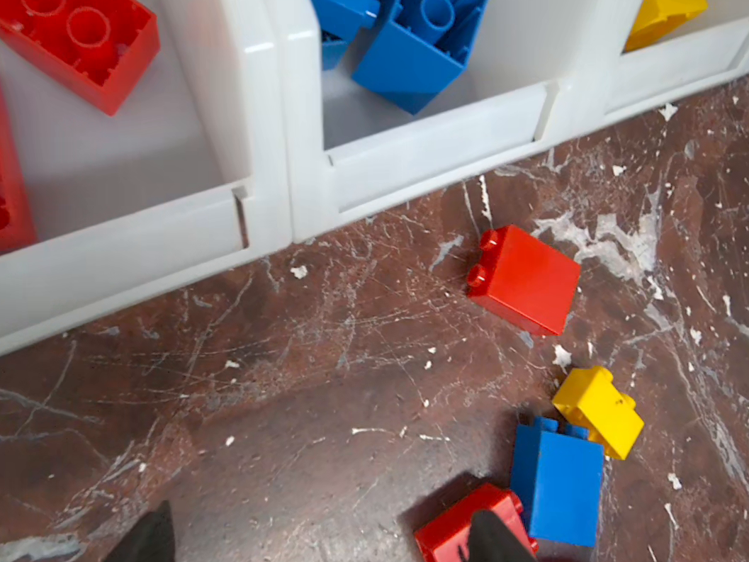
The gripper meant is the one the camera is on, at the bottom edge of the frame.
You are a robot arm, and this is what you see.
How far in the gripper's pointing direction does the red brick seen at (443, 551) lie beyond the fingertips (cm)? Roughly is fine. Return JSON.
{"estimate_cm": 5}
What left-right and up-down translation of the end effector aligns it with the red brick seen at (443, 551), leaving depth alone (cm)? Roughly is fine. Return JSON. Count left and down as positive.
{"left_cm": -5, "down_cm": 8}
